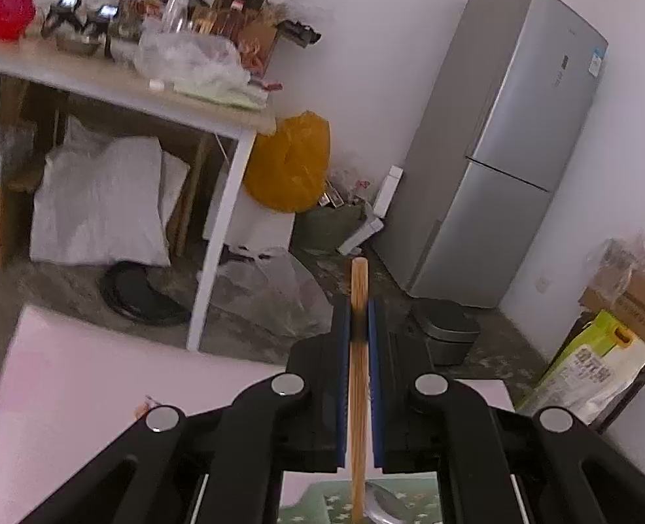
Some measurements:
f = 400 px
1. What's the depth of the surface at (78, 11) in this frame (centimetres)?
102.6
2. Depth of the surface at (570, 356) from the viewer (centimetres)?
115.1
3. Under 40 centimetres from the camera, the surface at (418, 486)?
yes
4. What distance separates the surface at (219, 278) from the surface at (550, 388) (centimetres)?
117.3
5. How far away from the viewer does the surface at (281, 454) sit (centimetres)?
7.4
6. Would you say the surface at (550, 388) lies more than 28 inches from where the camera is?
yes
